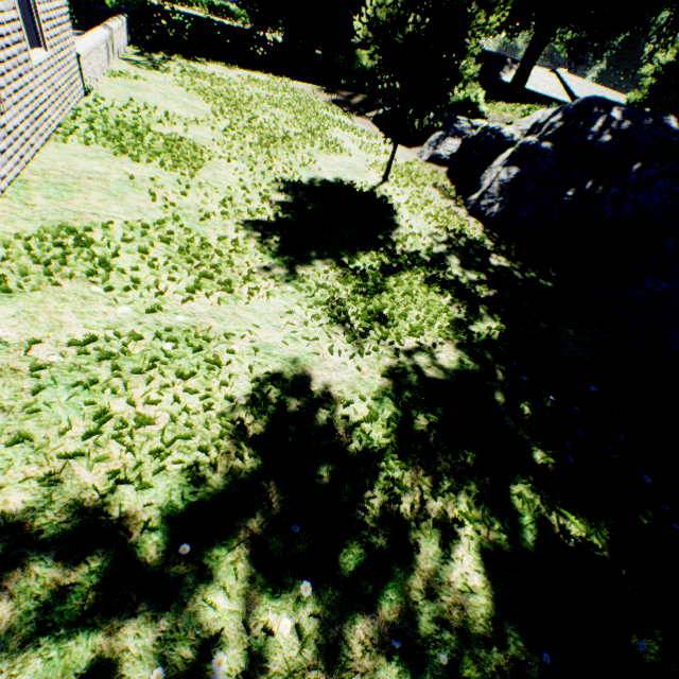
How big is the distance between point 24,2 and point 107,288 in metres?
6.17

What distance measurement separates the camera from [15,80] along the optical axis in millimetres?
4777

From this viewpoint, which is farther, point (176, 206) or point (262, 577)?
point (176, 206)

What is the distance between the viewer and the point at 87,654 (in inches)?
64.9

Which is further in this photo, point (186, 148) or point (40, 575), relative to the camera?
point (186, 148)

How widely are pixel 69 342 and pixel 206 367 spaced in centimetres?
104

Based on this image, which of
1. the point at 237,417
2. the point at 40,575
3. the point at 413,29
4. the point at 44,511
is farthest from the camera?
the point at 413,29

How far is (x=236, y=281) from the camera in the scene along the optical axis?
4.24 metres

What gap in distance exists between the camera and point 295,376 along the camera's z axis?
350 cm

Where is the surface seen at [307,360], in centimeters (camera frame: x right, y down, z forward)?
(-35, 22, 369)

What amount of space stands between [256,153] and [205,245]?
4.87 m

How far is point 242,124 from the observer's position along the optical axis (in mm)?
9734

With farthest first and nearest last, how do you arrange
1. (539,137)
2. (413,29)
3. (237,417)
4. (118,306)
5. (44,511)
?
(539,137) → (413,29) → (118,306) → (237,417) → (44,511)

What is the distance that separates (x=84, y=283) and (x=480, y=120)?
44.7 feet

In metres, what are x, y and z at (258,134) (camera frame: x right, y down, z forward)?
(-2.21, -5.59, 9.25)

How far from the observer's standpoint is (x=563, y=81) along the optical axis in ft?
169

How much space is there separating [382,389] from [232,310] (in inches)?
74.6

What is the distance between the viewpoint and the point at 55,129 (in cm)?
612

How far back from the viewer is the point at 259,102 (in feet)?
39.1

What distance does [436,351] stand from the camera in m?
4.35

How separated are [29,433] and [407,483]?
2.78 meters

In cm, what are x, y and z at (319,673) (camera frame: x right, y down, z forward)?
(-11, 191, 195)

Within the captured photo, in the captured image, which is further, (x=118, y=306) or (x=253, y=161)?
(x=253, y=161)
